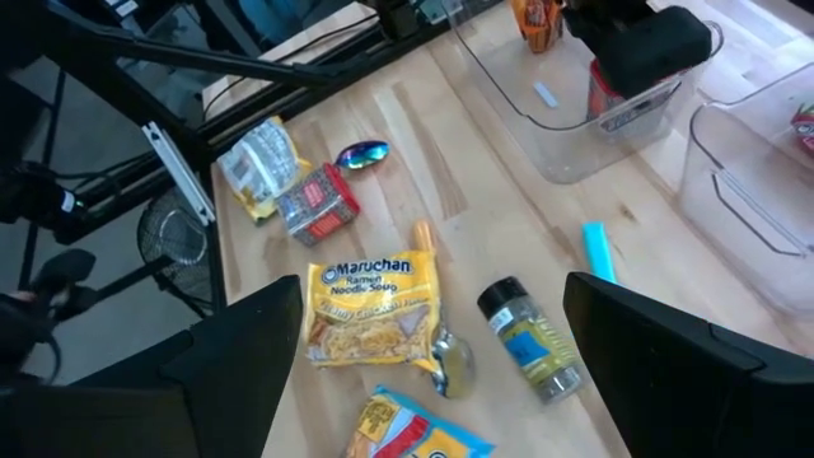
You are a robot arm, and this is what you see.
Operator: need to line the fingers up with the yellow pack at (374,299), which way, left or right? Tell me briefly.
Robot: Left for the yellow pack at (374,299).
Operator: how much up/down does the arm need to go, in the gripper's frame, to face the small spice bottle at (543,354) straight on
I need it in centimeters. A rough figure will do. Answer in a sentence.
Robot: You need 15 centimeters down.
Operator: What left-right shift would put the TCP in line with the small spice bottle at (543,354)? I need it in centimeters. A rough figure will do. Tell me briefly.
Robot: From here, 10 centimeters right.
Operator: Vertical misalignment, gripper frame, to the yellow pack at (374,299): how much and which way? I need it in centimeters. A rough figure will do. Answer in a sentence.
Robot: Go 15 centimeters down.
Operator: What distance along the pointing axis separates the jaws from the small spice bottle at (543,354)? I need it in centimeters. A rough figure will do. Tell me briefly.
Robot: Looks like 18 centimeters.
